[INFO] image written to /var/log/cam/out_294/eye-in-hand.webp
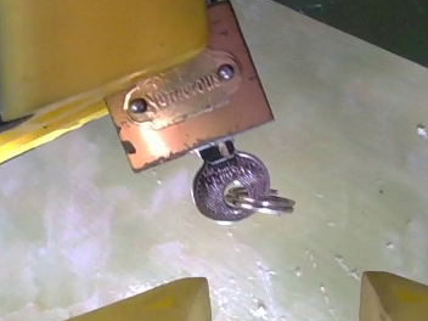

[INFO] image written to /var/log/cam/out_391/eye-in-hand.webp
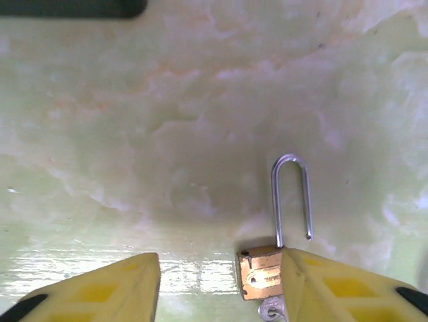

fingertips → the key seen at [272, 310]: 9.4 centimetres
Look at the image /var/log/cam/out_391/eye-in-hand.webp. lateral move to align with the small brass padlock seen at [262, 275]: right 2.5 centimetres
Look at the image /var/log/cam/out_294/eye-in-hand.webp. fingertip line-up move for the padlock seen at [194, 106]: left 1.7 centimetres, up 3.6 centimetres
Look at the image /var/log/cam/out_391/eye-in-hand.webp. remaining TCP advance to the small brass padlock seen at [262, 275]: 3.9 centimetres
